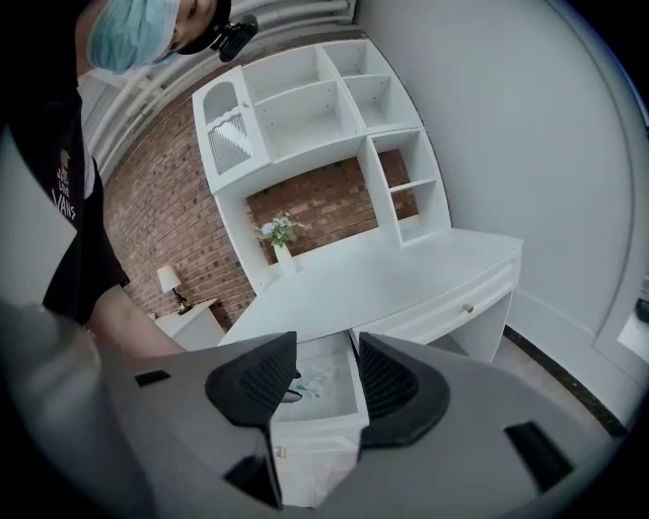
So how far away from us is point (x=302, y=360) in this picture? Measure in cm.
roughly 47.1 cm

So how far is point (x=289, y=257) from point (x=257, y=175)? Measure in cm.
roughly 43.5 cm

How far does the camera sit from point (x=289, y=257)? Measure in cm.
roughly 80.7 cm

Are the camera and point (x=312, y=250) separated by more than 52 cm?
yes

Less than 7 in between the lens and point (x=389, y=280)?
no

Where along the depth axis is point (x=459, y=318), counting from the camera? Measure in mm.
roughly 323 mm

